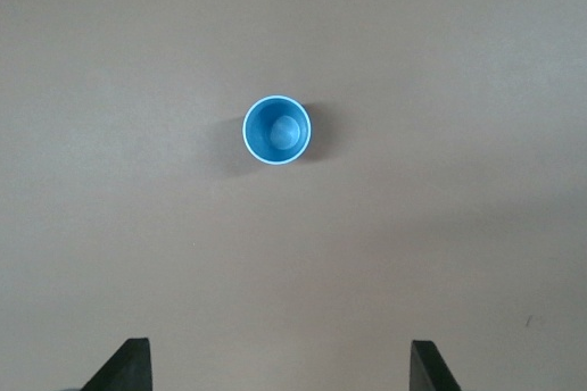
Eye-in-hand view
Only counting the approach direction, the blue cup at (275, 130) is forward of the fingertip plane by 43.0 cm.
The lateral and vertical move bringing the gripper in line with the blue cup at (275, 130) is 3.3 cm left and 11.8 cm up.
